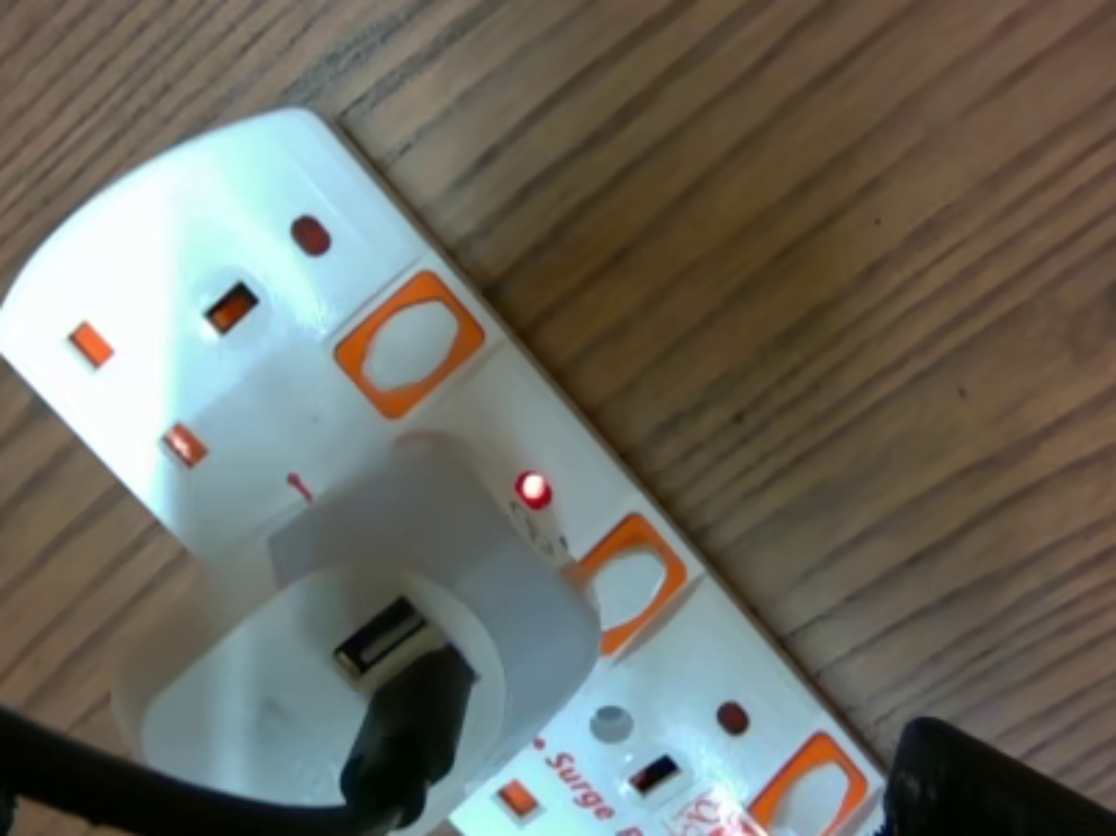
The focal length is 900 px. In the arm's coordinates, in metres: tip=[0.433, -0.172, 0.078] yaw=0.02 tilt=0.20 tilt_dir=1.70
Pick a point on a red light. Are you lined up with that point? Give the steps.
Red light: at (530, 488)
Spot straight below the gripper: (457, 706)
Error right in the picture ≈ 0.010 m
Error up in the picture ≈ 0.013 m
Picture right, in the arm's axes = (cos(yaw), sin(yaw)) = (cos(0.02), sin(0.02)) = (1.000, 0.020)
Picture up, in the arm's axes = (-sin(yaw), cos(yaw)) = (-0.020, 1.000)
Move = error right * picture right + error up * picture up = 0.010 * (1.000, 0.020) + 0.013 * (-0.020, 1.000) = (0.010, 0.013) m
Goal = tip + move = (0.433, -0.172) + (0.010, 0.013) = (0.443, -0.159) m
Length of the move = sqrt(0.010^2 + 0.013^2) = 0.016 m
Lined up (within 0.02 m)? 0.016 < 0.02, so yes
